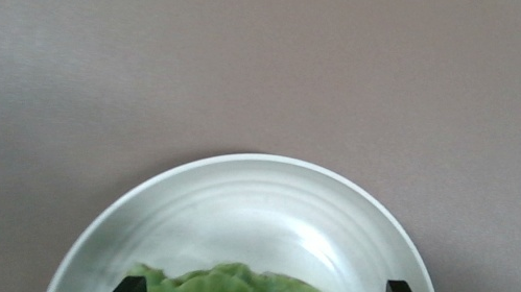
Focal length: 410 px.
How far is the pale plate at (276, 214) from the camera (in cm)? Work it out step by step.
Physical size ~ 17.5 cm
Edge pixels: (80, 238), (428, 275)
Size in the image = sqrt((428 - 80)**2 + (275 - 238)**2) = 350 px
Distance from the camera = focal length * physical size / size in the image = 410 * 17.5 / 350 = 20.5 cm
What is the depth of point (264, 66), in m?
0.226
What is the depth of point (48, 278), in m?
0.206
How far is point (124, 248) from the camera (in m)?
0.202
